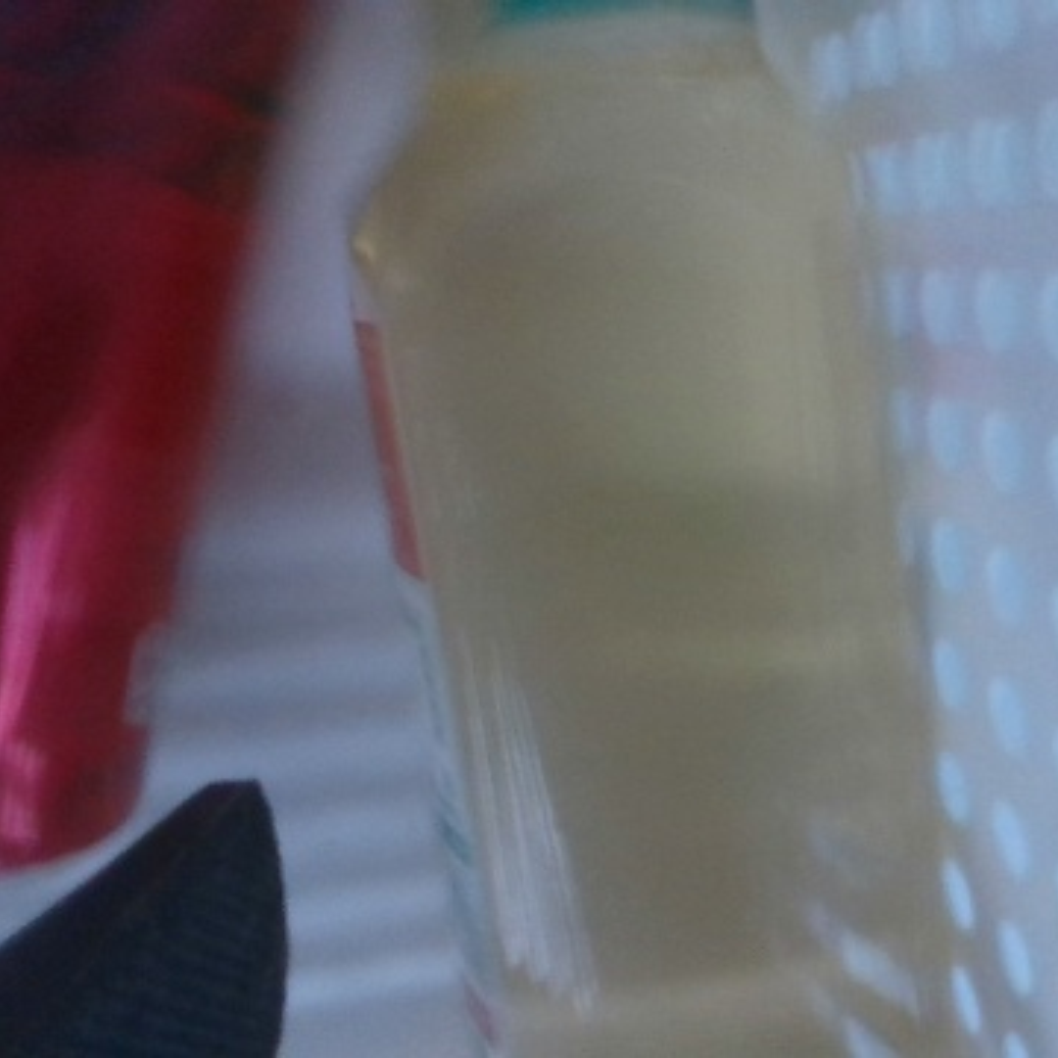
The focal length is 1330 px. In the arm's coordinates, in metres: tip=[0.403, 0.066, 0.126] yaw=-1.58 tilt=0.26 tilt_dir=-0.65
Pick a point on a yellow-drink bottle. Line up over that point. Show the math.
Yellow-drink bottle: at (653, 501)
Spot straight below the gripper: (600, 664)
Offset right in the picture ≈ 0.009 m
Offset up in the picture ≈ 0.023 m
Picture right, in the arm's axes = (cos(yaw), sin(yaw)) = (cos(-1.58), sin(-1.58)) = (-0.009, -1.000)
Picture up, in the arm's axes = (-sin(yaw), cos(yaw)) = (1.000, -0.009)
Move = offset right * picture right + offset up * picture up = 0.009 * (-0.009, -1.000) + 0.023 * (1.000, -0.009) = (0.023, -0.009) m
Target = tip + move = (0.403, 0.066) + (0.023, -0.009) = (0.426, 0.057) m
Distance to move = sqrt(0.023^2 + (-0.009)^2) = 0.025 m
Lined up already (within 0.02 m)? 0.025 >= 0.02, so no
